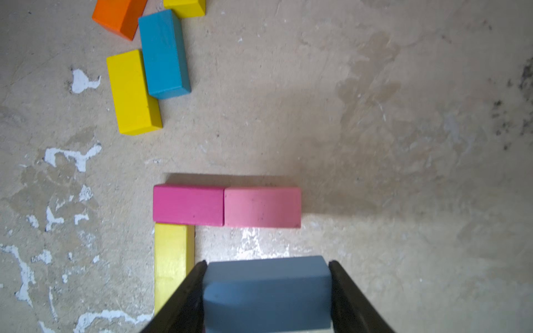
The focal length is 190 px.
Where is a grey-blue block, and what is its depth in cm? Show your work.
Position in the image: (269, 295)
Edges: (203, 299), (331, 291)
Size in the image = sqrt((331 - 203)^2 + (299 - 291)^2) = 128 px
Real size ≈ 5.6 cm
Distance = focal length * real size / size in the image = 190 * 5.6 / 128 = 8.3 cm
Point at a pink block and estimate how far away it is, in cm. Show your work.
Position in the image: (263, 207)
Edges: (224, 206), (301, 207)
Size in the image = sqrt((301 - 224)^2 + (207 - 206)^2) = 77 px
Real size ≈ 6.0 cm
Distance = focal length * real size / size in the image = 190 * 6.0 / 77 = 14.8 cm
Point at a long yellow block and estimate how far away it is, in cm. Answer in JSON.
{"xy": [135, 105], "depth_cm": 15.3}
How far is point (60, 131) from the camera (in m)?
0.178
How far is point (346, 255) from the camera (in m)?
0.155
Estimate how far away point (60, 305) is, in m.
0.183
